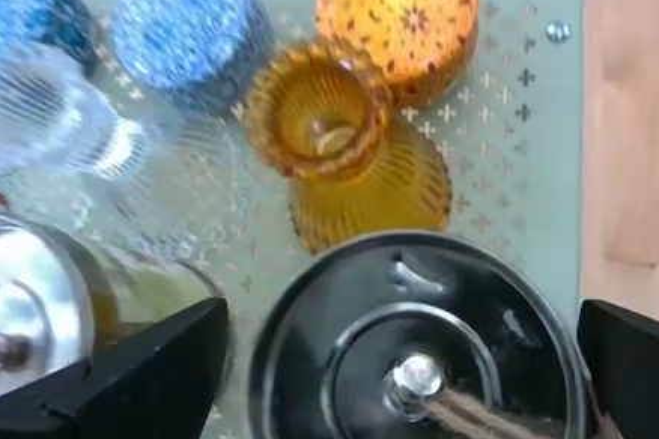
**How should the TCP move, along its own three axes, to reach the blue holder at <5, 5>?
1) 16.5 cm left, then 7.8 cm up, then 13.2 cm forward
2) 16.5 cm right, then 7.8 cm down, then 13.2 cm forward
3) 16.5 cm right, then 7.8 cm up, then 13.2 cm forward
4) 16.5 cm left, then 7.8 cm down, then 13.2 cm forward**
1

